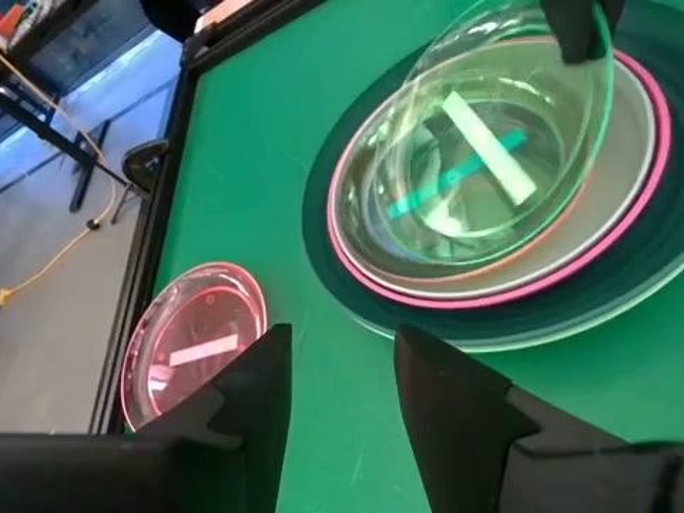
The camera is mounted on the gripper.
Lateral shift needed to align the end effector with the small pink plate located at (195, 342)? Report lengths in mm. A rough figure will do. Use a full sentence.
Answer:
Taken left-right from the claw, the small pink plate located at (195, 342) is located 98 mm left.
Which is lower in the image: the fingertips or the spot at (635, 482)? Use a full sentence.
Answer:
The spot at (635, 482) is lower in the image.
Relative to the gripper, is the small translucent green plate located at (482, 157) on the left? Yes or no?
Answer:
No
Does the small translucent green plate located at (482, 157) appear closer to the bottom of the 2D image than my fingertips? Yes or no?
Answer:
No.
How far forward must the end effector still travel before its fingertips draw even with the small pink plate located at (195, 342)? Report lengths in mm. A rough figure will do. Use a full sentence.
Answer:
The gripper's remaining advance to be level with the small pink plate located at (195, 342) is 247 mm.
